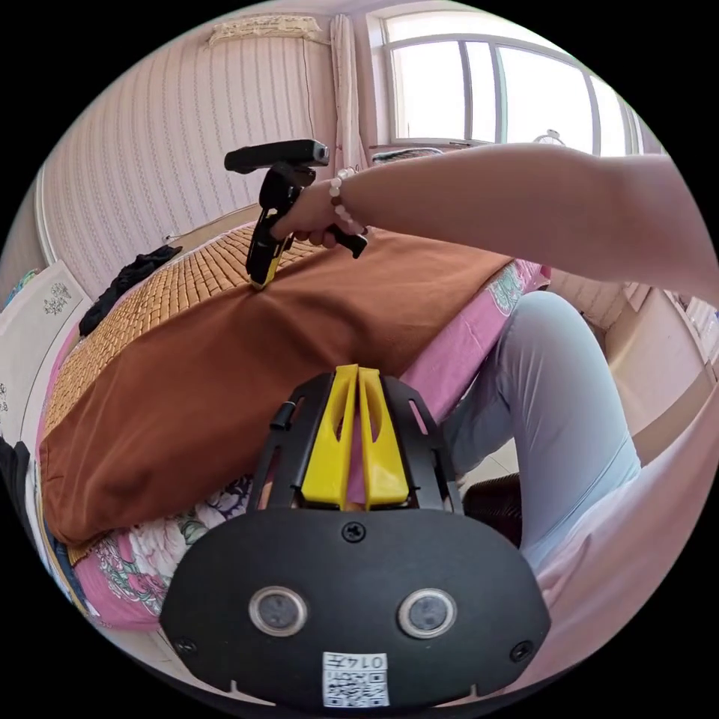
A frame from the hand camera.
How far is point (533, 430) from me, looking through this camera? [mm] 307
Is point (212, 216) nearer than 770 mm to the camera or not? no
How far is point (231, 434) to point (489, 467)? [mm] 943
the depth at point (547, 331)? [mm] 293
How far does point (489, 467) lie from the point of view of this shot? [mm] 735
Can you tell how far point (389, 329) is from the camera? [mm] 245
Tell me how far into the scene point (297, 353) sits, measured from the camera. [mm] 231
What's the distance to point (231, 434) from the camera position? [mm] 167
